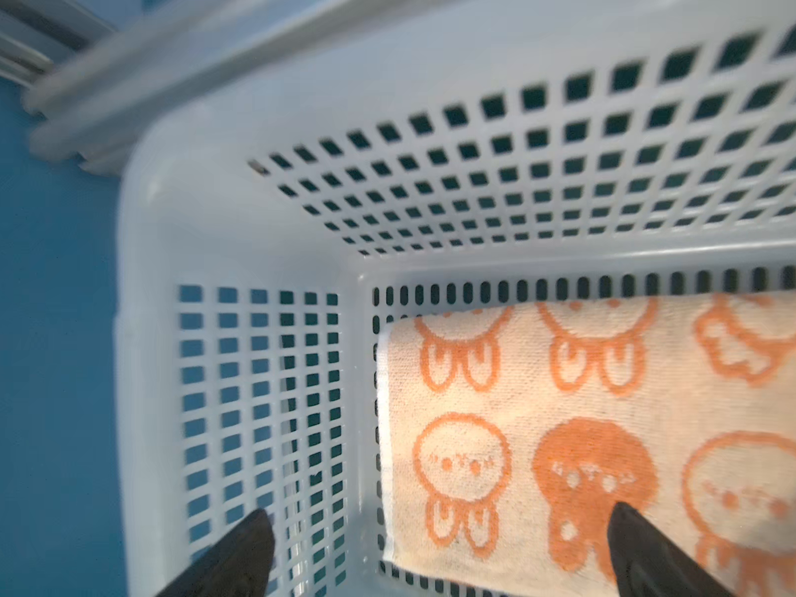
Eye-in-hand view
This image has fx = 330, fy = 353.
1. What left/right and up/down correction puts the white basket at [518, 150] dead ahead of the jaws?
The lateral and vertical move bringing the gripper in line with the white basket is 2.8 cm right and 8.2 cm up.
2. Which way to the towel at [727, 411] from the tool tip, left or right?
To bring the tool in line with the towel, nudge it right.
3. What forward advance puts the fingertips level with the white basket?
The along-axis distance from the fingertips to the white basket works out to 5.8 cm.
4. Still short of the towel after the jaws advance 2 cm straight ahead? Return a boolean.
true
